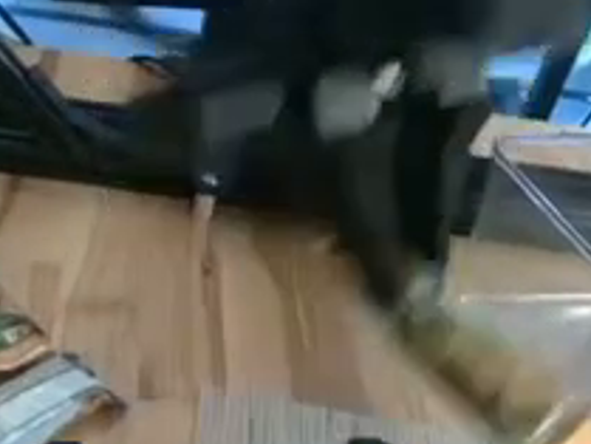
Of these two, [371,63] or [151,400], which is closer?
[371,63]

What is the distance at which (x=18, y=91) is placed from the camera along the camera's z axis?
529 millimetres

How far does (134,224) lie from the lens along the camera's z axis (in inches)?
21.22

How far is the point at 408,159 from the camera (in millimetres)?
355

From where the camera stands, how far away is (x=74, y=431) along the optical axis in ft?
1.292

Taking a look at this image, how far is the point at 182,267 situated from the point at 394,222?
198mm

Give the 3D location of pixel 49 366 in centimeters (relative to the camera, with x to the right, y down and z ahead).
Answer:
(-11.2, 6.5, 40.4)

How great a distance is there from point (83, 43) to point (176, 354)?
13.84 inches

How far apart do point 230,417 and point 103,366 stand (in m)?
0.066

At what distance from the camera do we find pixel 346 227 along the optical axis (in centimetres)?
34.7

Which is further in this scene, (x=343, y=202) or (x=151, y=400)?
(x=151, y=400)

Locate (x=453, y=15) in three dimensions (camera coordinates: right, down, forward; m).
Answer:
(0.046, -0.062, 0.300)

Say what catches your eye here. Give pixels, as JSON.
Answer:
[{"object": "held bar", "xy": [504, 397]}]

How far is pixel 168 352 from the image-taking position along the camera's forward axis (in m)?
0.453

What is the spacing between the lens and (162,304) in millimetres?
482

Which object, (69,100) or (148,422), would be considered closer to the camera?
(148,422)

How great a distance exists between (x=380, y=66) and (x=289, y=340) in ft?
0.648

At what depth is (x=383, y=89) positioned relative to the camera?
0.330 metres
